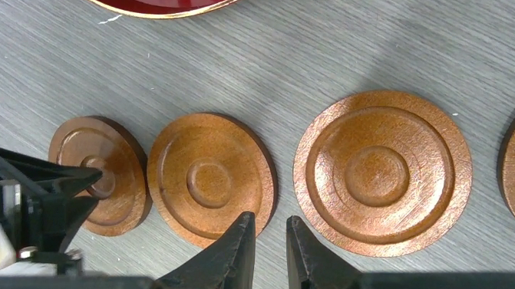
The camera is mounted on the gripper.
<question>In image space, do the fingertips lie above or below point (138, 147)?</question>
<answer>Below.</answer>
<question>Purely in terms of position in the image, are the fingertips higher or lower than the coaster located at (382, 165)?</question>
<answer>Lower.</answer>
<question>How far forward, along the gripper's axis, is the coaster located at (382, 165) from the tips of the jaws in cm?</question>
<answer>6.2 cm.</answer>
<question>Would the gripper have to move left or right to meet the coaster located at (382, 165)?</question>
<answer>Right.</answer>
